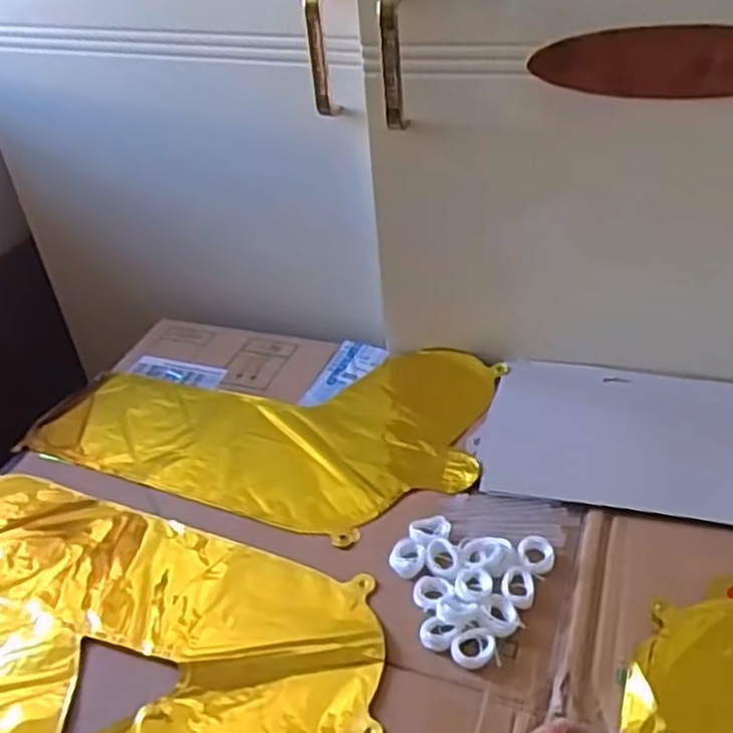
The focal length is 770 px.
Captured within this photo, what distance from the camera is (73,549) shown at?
1.930 feet

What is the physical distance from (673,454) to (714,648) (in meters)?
0.183

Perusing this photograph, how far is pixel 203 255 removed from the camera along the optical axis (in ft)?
4.289

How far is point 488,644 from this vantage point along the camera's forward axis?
1.599 ft

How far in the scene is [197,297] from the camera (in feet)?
4.358

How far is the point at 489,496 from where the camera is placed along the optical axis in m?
0.594

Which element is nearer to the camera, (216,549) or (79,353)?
(216,549)

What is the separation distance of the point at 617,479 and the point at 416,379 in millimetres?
210

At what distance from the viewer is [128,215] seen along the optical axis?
3.874 feet

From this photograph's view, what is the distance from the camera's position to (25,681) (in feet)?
1.625

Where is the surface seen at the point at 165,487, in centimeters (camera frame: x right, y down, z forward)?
(-16.6, 10.0, 63.8)

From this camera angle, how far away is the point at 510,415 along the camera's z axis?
67.2cm

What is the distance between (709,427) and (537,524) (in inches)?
7.40

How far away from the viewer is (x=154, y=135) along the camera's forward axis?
3.773 ft

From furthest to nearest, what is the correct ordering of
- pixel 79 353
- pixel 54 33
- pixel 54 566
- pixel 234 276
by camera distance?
pixel 234 276 → pixel 79 353 → pixel 54 33 → pixel 54 566

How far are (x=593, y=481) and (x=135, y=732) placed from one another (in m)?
0.368

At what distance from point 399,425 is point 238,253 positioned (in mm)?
757

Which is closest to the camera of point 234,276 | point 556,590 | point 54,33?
point 556,590

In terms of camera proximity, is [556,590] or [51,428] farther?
[51,428]

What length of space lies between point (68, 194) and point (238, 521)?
66.9cm

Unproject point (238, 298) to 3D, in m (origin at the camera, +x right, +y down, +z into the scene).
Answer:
(-0.228, -0.121, 1.374)

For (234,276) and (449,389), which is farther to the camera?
(234,276)

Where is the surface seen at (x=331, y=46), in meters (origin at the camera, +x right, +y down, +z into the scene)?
(-0.028, -0.263, 0.635)
